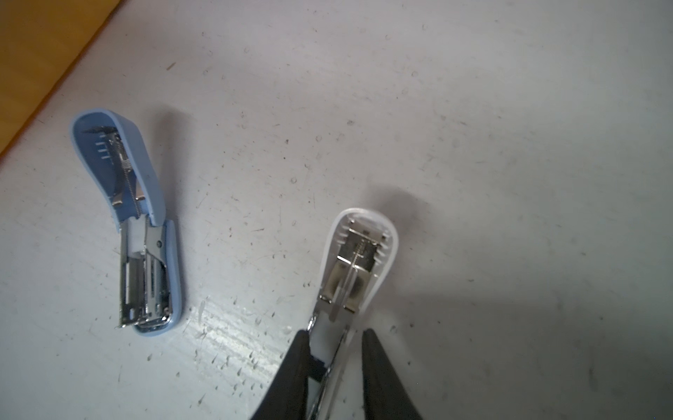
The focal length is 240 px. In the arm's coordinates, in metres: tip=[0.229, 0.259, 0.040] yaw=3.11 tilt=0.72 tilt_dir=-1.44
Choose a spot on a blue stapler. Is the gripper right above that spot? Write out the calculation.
Blue stapler: pixel (108, 143)
Going straight down, the gripper lands at: (338, 328)
Offset right in the image ≈ -0.120 m
Offset up in the image ≈ 0.087 m
Image right, in the arm's axes = (cos(yaw), sin(yaw)) = (cos(3.11), sin(3.11)) = (-1.000, 0.032)
Image up, in the arm's axes = (-sin(yaw), cos(yaw)) = (-0.032, -1.000)
Move = offset right × image right + offset up × image up = -0.120 × (-1.000, 0.032) + 0.087 × (-0.032, -1.000) = (0.117, -0.091) m
Goal = tip + move = (0.229, 0.259) + (0.117, -0.091) = (0.346, 0.168) m
Length of the move = √(0.117² + (-0.091)²) = 0.148 m
Lined up (within 0.02 m)? 0.148 ≥ 0.02, so no
